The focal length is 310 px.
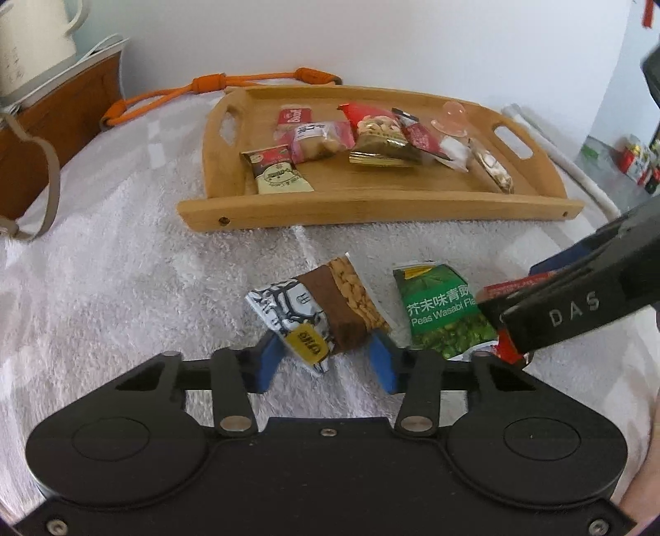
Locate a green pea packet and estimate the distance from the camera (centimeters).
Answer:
(444, 309), 16.0 centimeters

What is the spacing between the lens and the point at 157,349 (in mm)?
160

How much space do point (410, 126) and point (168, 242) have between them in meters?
0.253

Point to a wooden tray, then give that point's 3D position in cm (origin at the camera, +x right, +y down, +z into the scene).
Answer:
(371, 202), at (2.9, -4.0, 20.7)

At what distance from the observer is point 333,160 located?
0.867 feet

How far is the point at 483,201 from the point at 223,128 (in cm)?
25.8

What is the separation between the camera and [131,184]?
252 millimetres

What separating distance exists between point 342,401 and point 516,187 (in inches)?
10.87

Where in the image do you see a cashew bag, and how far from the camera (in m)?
(382, 136), 0.244 m

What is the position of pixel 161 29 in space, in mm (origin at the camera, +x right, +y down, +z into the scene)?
(-342, -470, 419)

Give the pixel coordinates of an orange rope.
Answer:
(198, 89)

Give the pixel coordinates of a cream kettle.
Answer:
(29, 41)

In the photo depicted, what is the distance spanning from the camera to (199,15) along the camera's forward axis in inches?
16.04

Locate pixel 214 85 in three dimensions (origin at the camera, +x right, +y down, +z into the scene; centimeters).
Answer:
(-19.1, -29.2, 42.8)

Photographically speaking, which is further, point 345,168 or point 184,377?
point 345,168

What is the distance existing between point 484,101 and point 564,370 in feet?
1.767

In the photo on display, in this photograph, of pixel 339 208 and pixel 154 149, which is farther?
pixel 154 149

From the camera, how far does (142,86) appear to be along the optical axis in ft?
1.696

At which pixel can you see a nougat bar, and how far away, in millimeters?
[493, 165], 249 millimeters

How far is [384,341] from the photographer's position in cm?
12.3

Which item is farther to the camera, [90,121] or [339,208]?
[90,121]

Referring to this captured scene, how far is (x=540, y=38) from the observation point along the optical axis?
1.190 feet

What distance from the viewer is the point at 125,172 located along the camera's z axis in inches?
10.57
